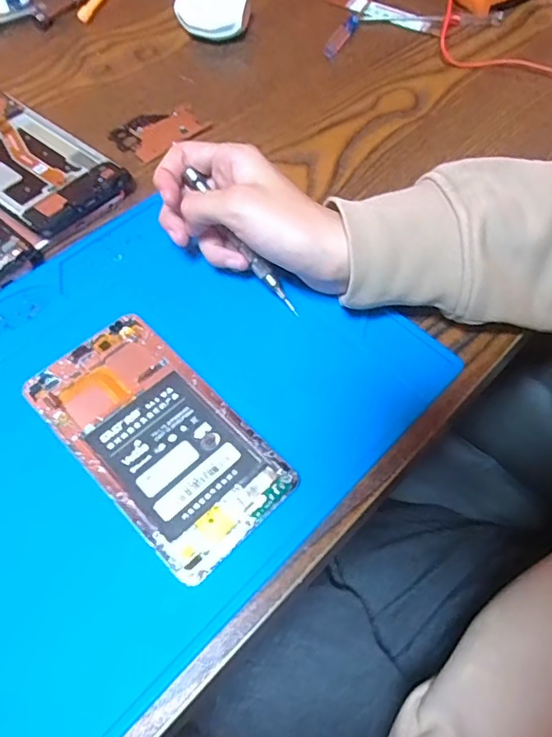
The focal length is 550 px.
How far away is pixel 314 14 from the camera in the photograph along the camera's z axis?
483 millimetres

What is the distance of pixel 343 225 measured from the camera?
0.923 feet

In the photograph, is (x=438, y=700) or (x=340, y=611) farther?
(x=340, y=611)

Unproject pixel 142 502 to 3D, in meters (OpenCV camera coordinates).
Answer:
(-0.061, 0.064, 0.276)

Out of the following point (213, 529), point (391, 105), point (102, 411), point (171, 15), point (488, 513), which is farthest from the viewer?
point (488, 513)

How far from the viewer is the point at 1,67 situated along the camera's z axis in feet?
1.505

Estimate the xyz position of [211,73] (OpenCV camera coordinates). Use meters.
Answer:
(-0.048, -0.237, 0.447)

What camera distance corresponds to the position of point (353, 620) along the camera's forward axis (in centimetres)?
44.7

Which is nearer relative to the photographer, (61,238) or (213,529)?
(213,529)

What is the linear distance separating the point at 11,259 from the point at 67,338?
6.0 cm

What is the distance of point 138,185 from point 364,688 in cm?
40.8

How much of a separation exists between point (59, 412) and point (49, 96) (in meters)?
0.273

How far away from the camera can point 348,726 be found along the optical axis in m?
0.406

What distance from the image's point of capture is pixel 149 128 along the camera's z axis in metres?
0.415

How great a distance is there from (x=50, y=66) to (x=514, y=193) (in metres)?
0.381

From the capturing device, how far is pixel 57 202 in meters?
0.360

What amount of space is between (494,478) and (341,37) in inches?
17.98

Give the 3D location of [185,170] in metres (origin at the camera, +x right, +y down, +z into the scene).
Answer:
(-0.049, -0.113, 0.323)

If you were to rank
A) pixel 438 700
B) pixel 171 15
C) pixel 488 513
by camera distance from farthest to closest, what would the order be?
pixel 488 513 → pixel 171 15 → pixel 438 700

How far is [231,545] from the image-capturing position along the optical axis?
10.31 inches

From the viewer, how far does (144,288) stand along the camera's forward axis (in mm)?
341

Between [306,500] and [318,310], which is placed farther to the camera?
[318,310]

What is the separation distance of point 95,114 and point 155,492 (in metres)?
0.299
